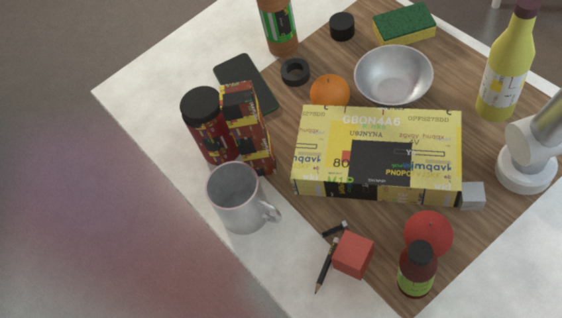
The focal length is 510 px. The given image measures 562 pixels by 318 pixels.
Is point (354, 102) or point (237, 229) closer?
point (237, 229)

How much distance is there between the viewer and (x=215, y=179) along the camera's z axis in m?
0.78

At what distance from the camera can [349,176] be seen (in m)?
0.77

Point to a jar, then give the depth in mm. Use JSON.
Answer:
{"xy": [208, 124], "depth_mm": 778}

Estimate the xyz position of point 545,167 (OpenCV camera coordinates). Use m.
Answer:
(0.388, 0.013, 0.748)

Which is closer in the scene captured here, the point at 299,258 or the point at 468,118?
the point at 299,258

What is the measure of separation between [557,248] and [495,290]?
0.363 feet

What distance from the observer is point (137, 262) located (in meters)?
1.55

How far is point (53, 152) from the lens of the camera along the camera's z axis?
1.82 m

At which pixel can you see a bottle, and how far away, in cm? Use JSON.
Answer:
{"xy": [417, 269], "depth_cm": 63.3}

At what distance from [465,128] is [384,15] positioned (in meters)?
0.27

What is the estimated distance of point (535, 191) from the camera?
75.5 centimetres

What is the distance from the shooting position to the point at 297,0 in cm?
106.5

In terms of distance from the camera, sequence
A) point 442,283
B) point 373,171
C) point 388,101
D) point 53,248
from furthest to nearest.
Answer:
point 53,248 > point 388,101 > point 373,171 > point 442,283

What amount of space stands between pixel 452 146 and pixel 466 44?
26.6 cm

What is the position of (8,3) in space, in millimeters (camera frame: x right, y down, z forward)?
(-1236, -706, 2311)

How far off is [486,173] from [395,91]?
0.691 ft

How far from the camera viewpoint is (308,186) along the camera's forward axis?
798 mm

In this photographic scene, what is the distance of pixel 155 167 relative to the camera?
5.627 ft

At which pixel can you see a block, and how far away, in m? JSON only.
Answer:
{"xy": [352, 254], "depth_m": 0.718}
